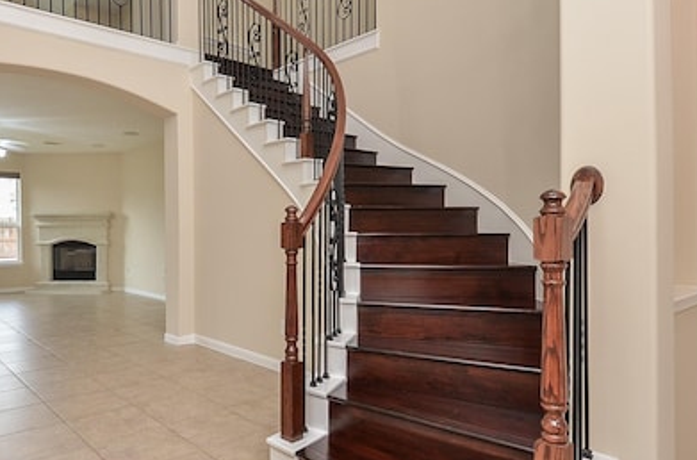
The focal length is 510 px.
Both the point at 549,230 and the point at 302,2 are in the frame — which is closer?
the point at 549,230

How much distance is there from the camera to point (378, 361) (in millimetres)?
2453

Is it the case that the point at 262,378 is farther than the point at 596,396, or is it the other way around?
the point at 262,378

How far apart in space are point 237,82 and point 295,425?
11.9ft

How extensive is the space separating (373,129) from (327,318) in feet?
7.68

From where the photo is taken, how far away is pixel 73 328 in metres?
5.35

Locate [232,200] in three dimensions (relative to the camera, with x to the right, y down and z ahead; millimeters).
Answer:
(-1007, -249, 4244)

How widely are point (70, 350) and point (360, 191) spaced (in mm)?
3094

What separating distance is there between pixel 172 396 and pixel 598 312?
2.59m

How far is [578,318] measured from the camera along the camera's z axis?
5.75ft

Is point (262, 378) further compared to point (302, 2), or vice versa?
point (302, 2)

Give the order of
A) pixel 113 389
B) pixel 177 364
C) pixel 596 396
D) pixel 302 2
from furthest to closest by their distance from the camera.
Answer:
pixel 302 2
pixel 177 364
pixel 113 389
pixel 596 396

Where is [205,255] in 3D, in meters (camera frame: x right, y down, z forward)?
(-1.33, 0.24, 4.53)

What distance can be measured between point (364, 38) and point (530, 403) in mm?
3564

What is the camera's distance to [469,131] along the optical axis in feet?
12.8

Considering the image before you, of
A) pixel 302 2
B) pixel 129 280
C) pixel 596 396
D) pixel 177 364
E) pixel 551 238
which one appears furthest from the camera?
pixel 129 280

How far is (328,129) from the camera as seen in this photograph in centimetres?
432

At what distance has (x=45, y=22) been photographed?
3815 mm

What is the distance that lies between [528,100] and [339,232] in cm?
168

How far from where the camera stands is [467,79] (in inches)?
155

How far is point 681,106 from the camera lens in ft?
8.05

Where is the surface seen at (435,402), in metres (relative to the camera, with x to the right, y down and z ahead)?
(0.36, 0.75, 2.26)

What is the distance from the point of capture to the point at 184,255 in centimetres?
460
